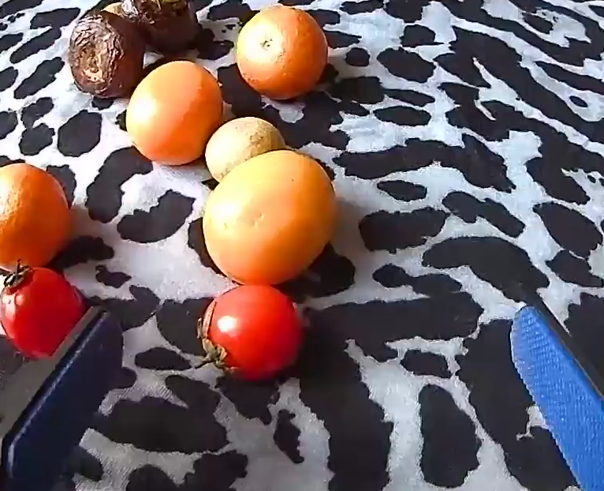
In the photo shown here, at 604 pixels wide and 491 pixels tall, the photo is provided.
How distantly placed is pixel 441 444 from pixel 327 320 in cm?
5.2

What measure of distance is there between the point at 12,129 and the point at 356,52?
0.555 feet

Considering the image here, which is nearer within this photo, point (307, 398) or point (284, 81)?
point (307, 398)

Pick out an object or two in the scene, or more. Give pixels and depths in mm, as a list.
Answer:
- leopard-print blanket [479,92]: 198 mm
- small yellowish fruit [242,148]: 160 mm
- largest [270,217]: 135 mm

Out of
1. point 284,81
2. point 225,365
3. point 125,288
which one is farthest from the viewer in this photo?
point 284,81

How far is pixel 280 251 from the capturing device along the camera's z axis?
0.448 ft

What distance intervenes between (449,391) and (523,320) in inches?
1.47

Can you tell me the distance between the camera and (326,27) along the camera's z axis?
22.4 cm

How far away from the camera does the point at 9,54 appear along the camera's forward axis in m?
0.227

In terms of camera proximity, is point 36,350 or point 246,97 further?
point 246,97

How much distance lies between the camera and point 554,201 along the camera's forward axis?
0.167 m

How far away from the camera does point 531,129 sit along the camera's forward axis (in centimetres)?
18.6

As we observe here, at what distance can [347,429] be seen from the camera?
0.424 feet

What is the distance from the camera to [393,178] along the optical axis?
17.6cm

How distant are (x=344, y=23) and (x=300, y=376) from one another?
17.4 cm

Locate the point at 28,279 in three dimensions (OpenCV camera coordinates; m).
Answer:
(-0.082, 0.013, 0.130)

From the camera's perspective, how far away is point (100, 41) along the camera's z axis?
0.183 m

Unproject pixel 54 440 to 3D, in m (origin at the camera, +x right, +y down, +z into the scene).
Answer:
(-0.046, 0.038, 0.078)
